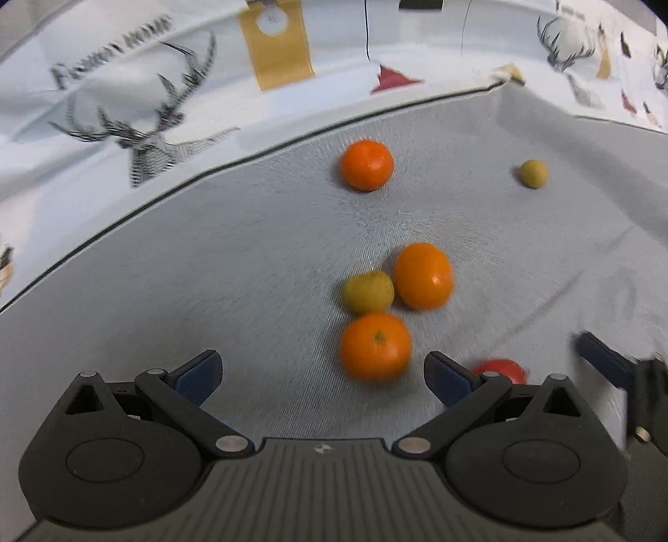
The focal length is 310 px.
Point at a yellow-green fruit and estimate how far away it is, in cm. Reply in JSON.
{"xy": [368, 291], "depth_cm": 16.6}
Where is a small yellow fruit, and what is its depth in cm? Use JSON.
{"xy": [533, 173], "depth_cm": 21.5}
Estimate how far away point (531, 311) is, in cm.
17.6
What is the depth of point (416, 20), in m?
0.248
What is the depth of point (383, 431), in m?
0.152
